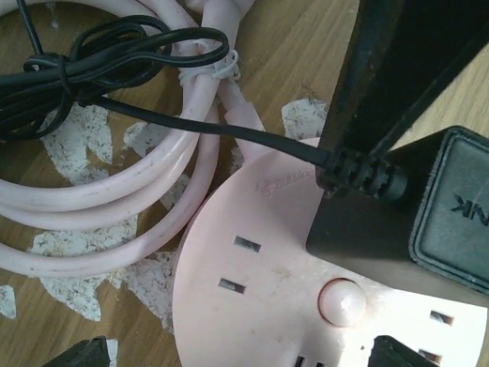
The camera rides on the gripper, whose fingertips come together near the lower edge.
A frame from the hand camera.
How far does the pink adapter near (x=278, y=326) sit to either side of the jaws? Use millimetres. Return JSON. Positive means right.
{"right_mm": 12}
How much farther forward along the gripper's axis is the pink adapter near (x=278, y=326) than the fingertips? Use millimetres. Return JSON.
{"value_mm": 13}
